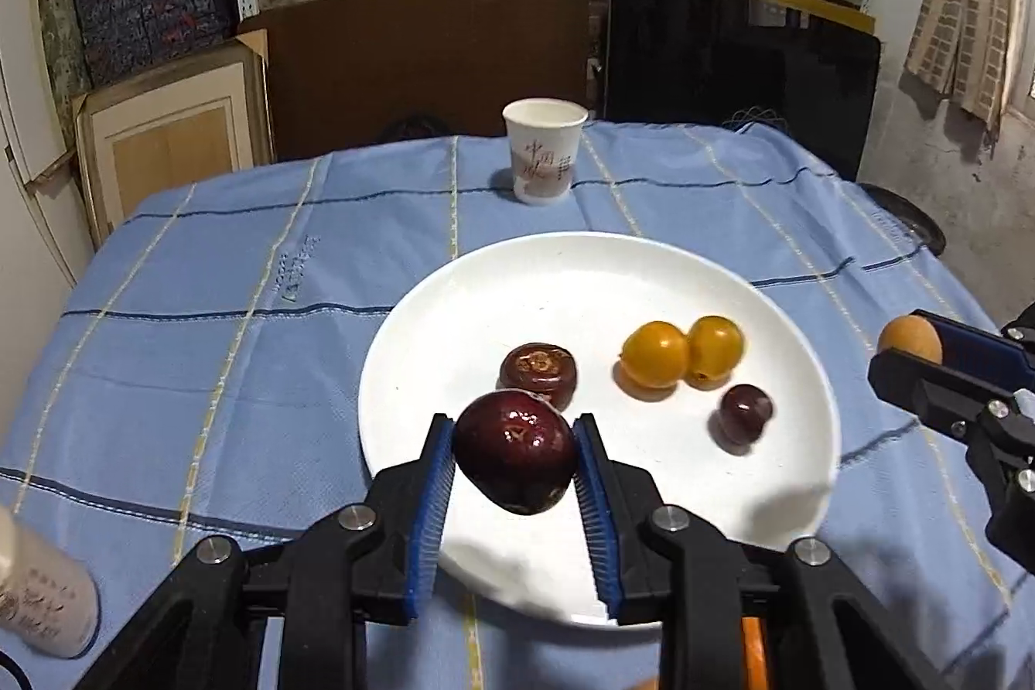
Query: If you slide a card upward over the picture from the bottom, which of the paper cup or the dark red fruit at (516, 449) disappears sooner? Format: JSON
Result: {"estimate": "the dark red fruit"}
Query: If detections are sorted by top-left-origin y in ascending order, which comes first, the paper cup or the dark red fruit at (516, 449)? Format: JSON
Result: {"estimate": "the paper cup"}
